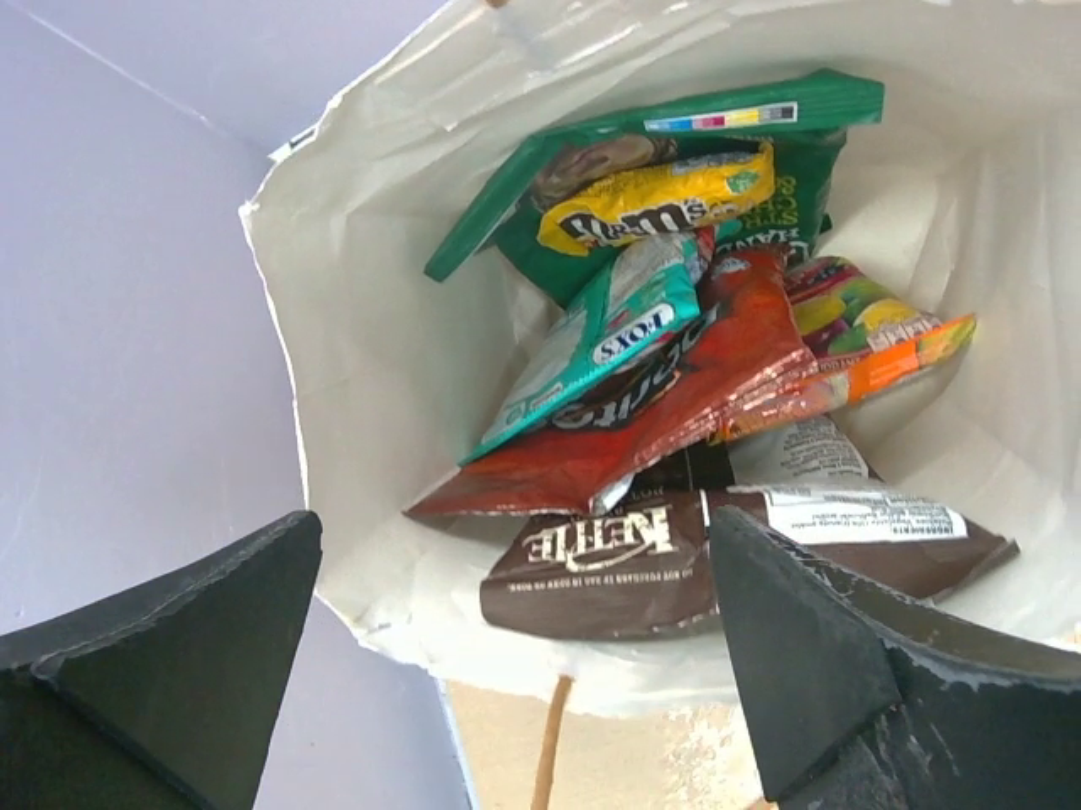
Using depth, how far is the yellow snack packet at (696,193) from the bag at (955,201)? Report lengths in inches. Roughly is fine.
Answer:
I'd say 6 inches.
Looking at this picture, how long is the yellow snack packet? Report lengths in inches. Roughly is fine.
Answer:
Best guess, 5 inches.
